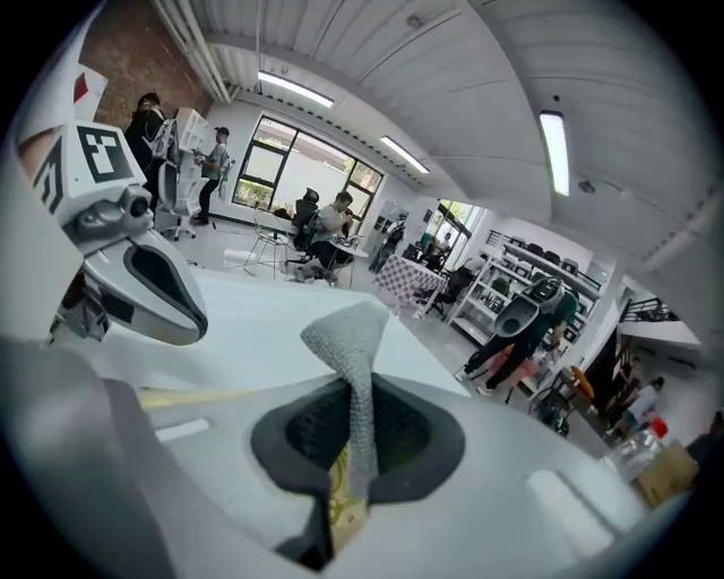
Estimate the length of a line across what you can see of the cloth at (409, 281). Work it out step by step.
Physical size ≈ 56.9 cm
Endpoints: (399, 300), (420, 265)
Size in pixels = √((420 − 399)² + (300 − 265)²) = 41 px
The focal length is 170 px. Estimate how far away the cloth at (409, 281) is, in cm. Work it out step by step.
Distance from the camera = focal length × physical size ÷ size in pixels = 170 × 56.9 ÷ 41 = 235.9 cm
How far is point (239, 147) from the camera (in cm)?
276.3
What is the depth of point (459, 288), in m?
3.279
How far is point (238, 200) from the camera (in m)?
3.441
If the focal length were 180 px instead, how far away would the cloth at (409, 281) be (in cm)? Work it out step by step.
Distance from the camera = focal length × physical size ÷ size in pixels = 180 × 56.9 ÷ 41 = 249.8 cm
